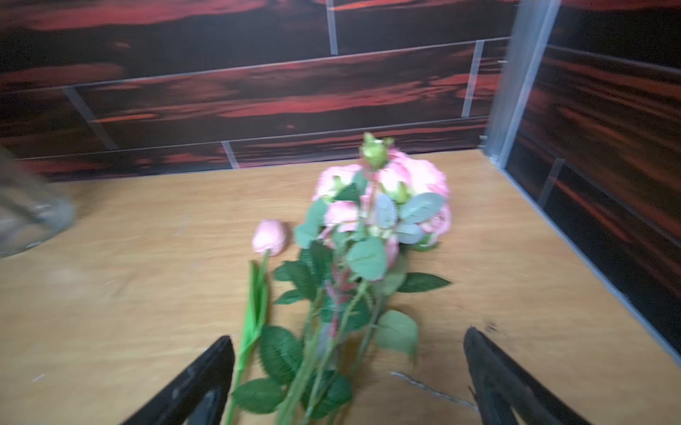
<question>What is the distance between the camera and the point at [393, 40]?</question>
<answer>Estimated at 36.3 cm.</answer>
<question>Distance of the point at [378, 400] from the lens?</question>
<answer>Roughly 16.9 cm from the viewpoint.</answer>
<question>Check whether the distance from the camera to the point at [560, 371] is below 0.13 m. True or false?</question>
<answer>false</answer>
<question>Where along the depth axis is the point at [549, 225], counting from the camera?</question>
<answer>About 27.7 cm.</answer>
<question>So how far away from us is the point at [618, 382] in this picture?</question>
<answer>Looks like 16.3 cm.</answer>
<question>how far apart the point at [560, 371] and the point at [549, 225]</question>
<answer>Close to 16.3 cm.</answer>
